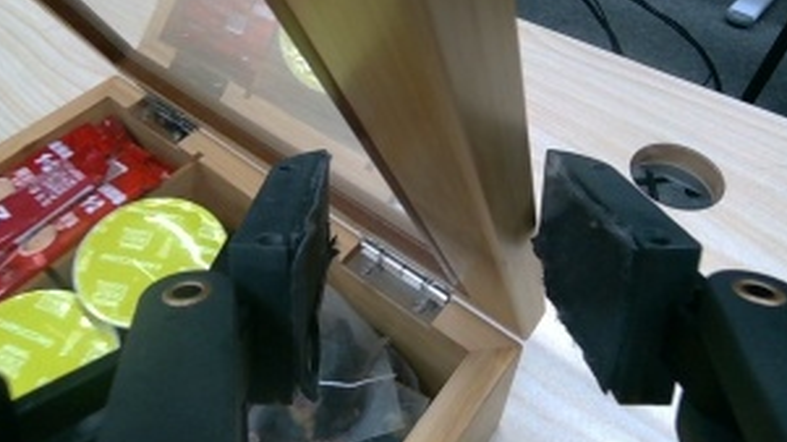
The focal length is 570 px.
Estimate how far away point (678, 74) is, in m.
1.351
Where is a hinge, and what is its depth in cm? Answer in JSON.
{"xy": [380, 268], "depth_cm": 19.9}
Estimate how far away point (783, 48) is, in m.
0.916
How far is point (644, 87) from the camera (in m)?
0.371
